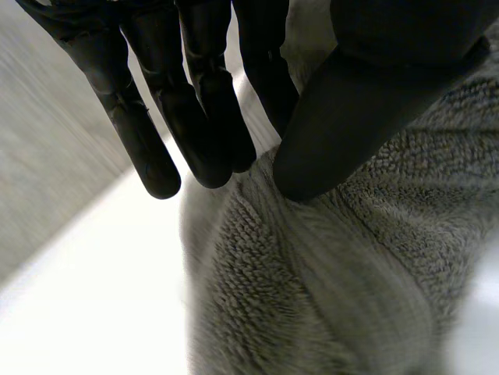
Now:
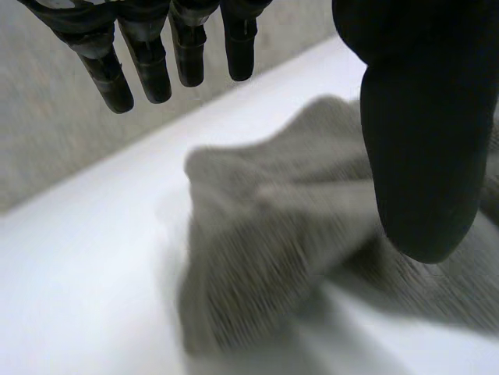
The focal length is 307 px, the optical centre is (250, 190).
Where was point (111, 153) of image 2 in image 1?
[18, 268]
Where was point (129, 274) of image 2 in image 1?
out of view
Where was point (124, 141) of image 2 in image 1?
[32, 247]
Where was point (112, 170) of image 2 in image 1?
[21, 290]
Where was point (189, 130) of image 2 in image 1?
[108, 211]
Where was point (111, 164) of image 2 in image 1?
[18, 283]
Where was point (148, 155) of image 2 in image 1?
[65, 256]
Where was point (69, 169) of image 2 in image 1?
out of view
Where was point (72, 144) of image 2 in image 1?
out of view
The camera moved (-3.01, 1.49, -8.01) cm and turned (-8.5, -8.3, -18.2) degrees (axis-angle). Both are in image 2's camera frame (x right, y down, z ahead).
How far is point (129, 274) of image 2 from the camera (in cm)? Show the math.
Match in image 1: out of view, so can't triangulate
Depth by eye ~ 40.1 cm
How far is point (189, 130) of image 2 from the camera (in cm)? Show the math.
Match in image 1: (108, 211)
Lens distortion: small
Without the rotation = (108, 211) rotated by (8.5, 8.3, 18.2) degrees = (165, 129)
Shift in x = 165 - 189 = -24 px
Pixels from centre = 165 - 250 = -85 px
Depth = (focal length * move right - pixels from centre * move ahead) / shift = (307 * (-3.01) - (-85) * (-8.01)) / (-24) = (-924.07 - 680.85) / (-24) = -1604.92 / (-24) = 66.9 cm
